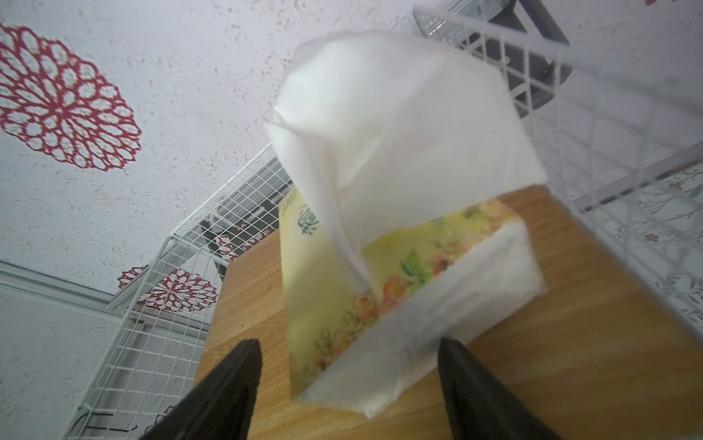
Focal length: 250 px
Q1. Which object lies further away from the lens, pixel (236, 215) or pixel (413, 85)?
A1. Pixel (236, 215).

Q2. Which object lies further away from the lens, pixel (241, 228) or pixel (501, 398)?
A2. Pixel (241, 228).

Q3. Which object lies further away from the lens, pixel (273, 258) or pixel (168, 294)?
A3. Pixel (168, 294).

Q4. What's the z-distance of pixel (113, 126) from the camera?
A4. Around 0.326 m.

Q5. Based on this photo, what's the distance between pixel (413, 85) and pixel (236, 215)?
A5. Around 0.384 m.

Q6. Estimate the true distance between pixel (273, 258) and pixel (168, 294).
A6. Around 0.544 m.

